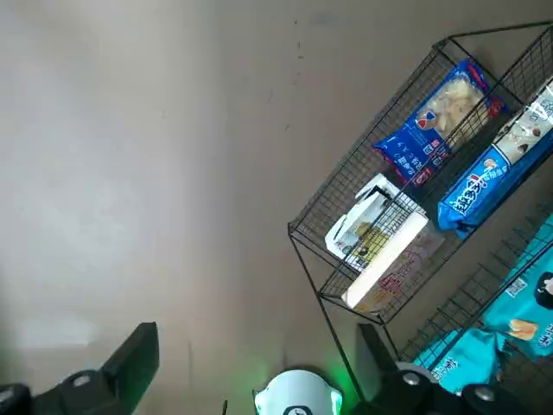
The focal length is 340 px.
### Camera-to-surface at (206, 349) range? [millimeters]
About 706 mm.

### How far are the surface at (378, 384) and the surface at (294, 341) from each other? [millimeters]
About 631 mm.

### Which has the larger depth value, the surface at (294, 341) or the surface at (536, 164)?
The surface at (294, 341).

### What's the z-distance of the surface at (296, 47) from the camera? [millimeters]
About 561 mm.

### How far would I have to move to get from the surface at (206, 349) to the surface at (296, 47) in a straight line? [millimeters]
About 616 mm.

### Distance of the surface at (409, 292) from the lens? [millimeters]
About 493 mm.

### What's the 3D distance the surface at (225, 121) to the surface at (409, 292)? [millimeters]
About 414 mm.

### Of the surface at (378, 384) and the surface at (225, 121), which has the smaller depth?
The surface at (378, 384).

